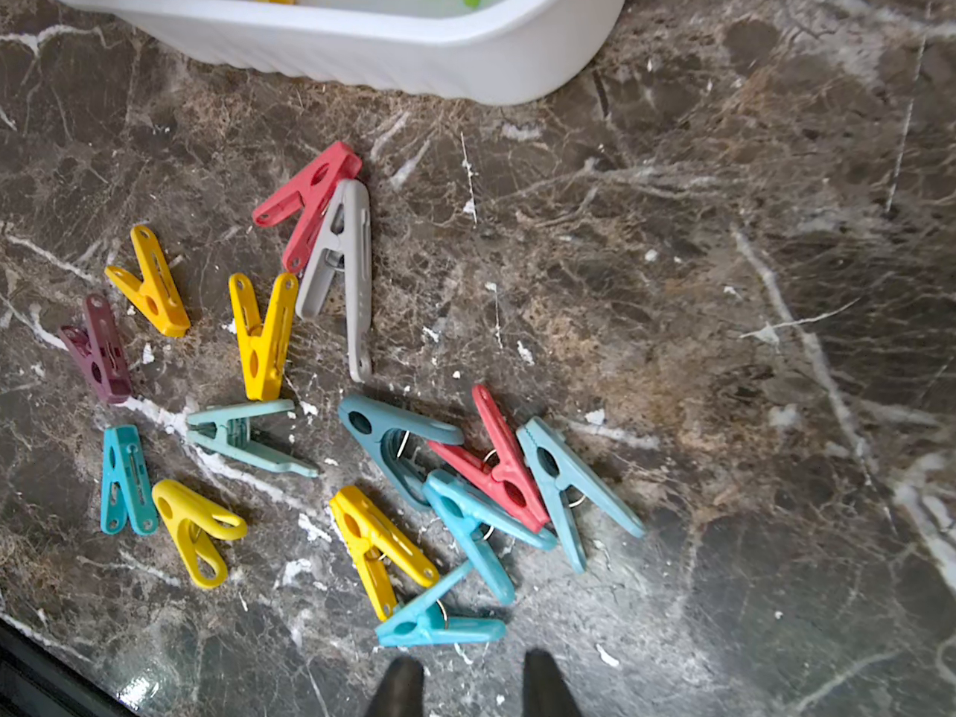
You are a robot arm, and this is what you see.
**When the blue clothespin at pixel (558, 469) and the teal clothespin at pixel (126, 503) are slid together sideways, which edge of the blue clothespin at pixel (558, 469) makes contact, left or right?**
left

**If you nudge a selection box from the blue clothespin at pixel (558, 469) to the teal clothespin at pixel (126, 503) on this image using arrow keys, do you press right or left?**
left

